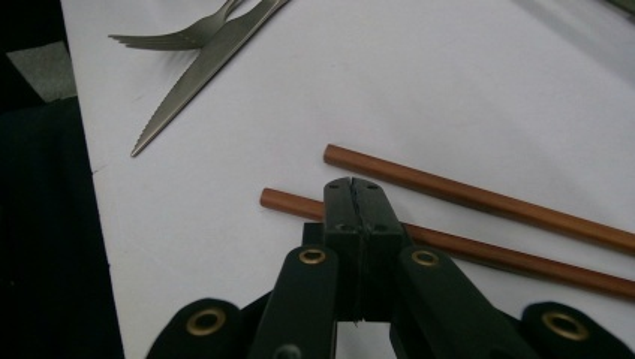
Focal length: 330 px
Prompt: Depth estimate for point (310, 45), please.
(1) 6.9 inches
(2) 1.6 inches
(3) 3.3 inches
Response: (1)

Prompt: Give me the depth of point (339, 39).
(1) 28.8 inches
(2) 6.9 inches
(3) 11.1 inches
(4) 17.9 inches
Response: (2)

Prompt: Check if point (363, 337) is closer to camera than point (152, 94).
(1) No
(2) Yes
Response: (2)

